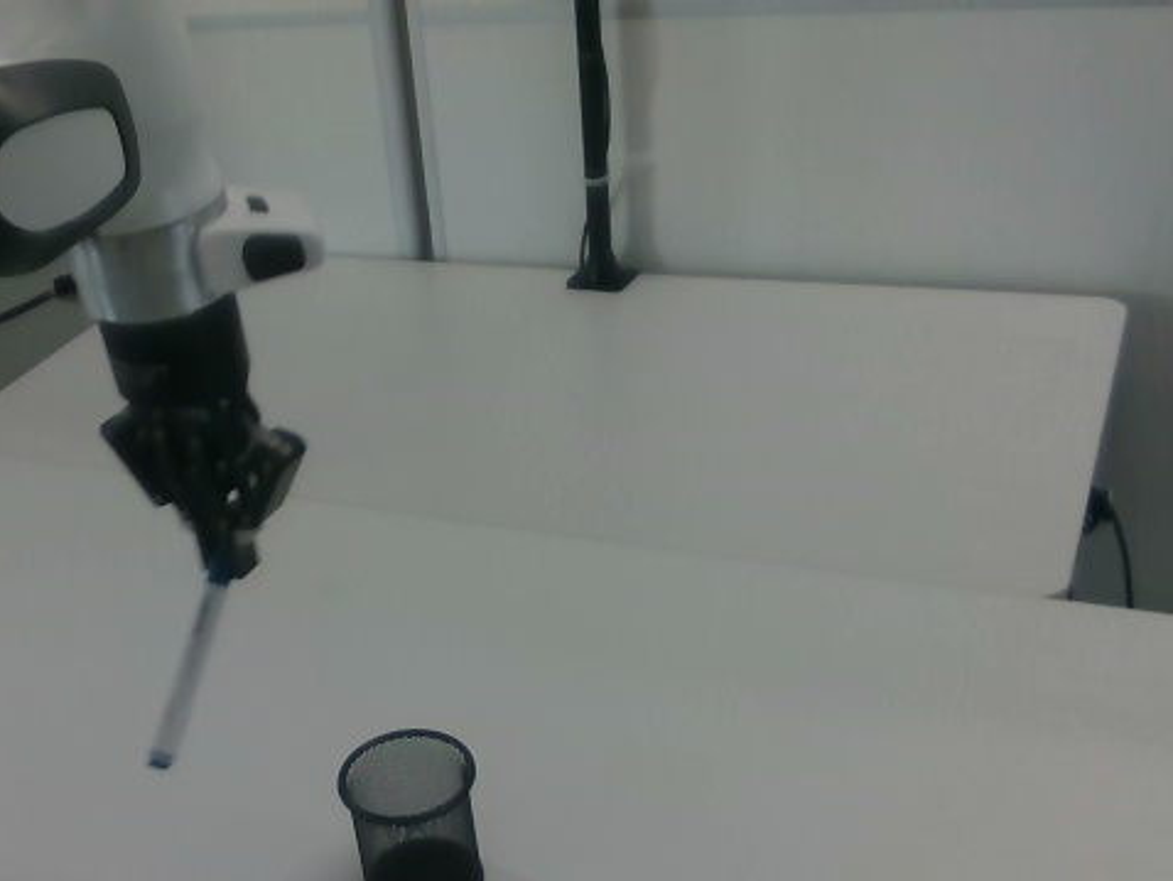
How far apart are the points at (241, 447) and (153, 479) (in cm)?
7.7
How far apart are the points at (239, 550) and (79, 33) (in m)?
0.311
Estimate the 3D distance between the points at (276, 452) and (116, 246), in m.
0.141
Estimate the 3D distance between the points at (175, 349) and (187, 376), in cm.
1.7
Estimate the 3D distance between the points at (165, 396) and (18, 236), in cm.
14.9
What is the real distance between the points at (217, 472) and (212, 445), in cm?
1.6
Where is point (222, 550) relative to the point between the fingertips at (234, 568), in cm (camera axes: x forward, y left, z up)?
-0.1, 0.7, 1.0
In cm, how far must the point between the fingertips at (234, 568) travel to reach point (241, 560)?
2.0
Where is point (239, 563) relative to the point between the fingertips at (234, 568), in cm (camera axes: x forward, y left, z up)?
-1.9, -0.5, 0.3
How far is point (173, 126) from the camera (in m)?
0.712
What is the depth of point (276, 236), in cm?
75.7
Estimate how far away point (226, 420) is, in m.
0.807
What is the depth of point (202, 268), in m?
0.749
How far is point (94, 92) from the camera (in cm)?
66.6
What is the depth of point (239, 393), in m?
0.805
